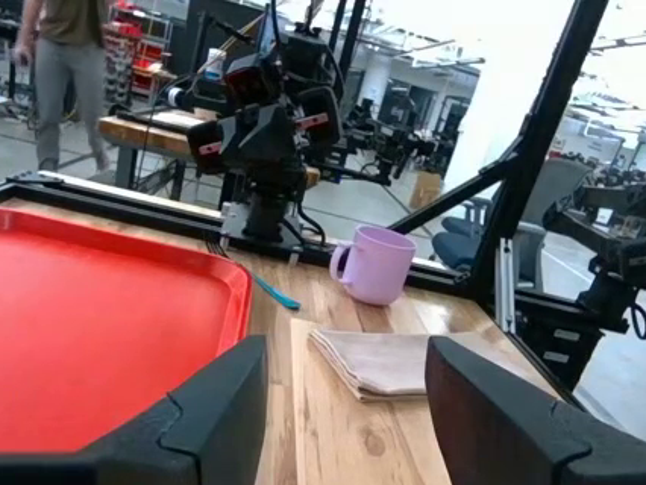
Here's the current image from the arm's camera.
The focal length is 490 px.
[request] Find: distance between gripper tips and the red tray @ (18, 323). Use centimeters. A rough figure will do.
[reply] 40 centimeters
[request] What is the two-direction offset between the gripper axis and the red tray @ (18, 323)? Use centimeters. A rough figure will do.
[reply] left 26 centimeters; down 12 centimeters
